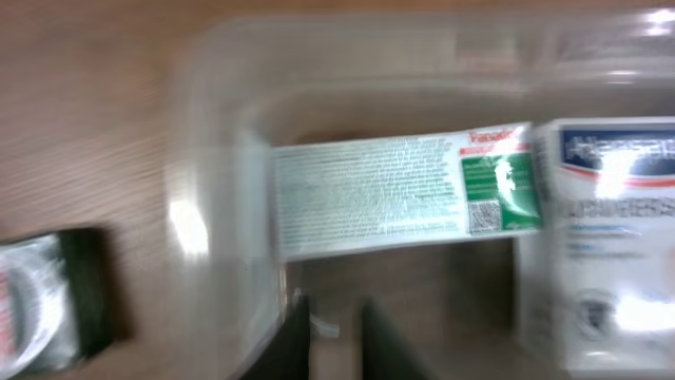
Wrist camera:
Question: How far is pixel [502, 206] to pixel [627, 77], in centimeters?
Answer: 12.2 cm.

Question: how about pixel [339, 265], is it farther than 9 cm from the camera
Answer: Yes.

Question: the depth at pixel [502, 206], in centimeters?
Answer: 14.9 cm.

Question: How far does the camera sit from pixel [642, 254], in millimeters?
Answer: 139 mm.

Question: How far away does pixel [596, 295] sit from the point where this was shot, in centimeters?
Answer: 13.8 cm.

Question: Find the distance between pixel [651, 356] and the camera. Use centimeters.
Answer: 13.8 cm.

